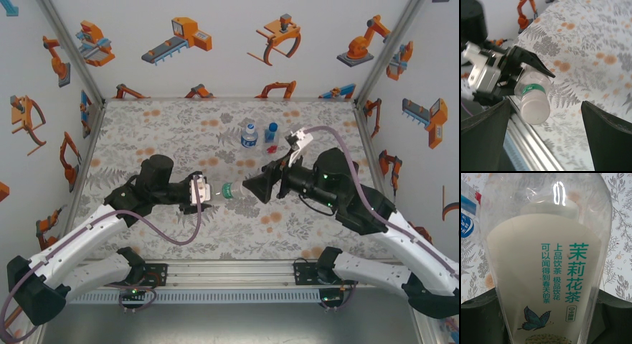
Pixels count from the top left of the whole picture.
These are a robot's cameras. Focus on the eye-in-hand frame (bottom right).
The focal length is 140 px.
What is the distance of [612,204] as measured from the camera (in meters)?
0.32

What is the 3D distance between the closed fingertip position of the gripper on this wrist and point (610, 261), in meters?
0.21

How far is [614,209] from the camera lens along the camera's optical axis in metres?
0.32

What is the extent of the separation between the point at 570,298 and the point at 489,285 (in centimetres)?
38.5

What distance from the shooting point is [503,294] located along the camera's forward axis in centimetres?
6.7

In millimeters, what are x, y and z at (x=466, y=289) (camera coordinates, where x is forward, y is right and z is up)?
(426, -248, -96)

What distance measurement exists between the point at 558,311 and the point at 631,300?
27.8cm

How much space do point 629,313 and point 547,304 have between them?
0.03m

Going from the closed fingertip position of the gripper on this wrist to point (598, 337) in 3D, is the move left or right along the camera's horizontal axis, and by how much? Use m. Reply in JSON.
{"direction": "right", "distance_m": 0.026}

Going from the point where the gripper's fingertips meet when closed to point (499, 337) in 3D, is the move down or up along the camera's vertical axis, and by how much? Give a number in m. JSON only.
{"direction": "down", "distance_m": 0.028}

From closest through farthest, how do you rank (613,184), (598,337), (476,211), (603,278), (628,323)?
(628,323) < (598,337) < (603,278) < (613,184) < (476,211)

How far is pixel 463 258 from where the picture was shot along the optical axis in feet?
1.49

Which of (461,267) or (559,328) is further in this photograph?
(461,267)

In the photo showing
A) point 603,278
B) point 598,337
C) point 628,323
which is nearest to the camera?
point 628,323

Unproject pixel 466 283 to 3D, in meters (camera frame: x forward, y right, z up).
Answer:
(0.430, -0.250, -0.077)

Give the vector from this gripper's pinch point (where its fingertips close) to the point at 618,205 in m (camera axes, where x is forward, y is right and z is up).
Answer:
(0.172, 0.166, 0.142)

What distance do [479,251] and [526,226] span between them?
43.7 cm

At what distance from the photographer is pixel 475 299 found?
0.269ft

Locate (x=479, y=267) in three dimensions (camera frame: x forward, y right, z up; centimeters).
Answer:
(42.4, -20.6, -2.9)

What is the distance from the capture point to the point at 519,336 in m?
0.08

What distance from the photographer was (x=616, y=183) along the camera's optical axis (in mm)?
333

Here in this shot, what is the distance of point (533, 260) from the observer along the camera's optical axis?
0.05 meters

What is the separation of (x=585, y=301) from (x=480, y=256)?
42.9 centimetres

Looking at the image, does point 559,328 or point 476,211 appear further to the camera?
point 476,211

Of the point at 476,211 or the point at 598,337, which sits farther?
the point at 476,211

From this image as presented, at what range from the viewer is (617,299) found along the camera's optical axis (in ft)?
0.27

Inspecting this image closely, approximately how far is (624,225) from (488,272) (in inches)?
14.91
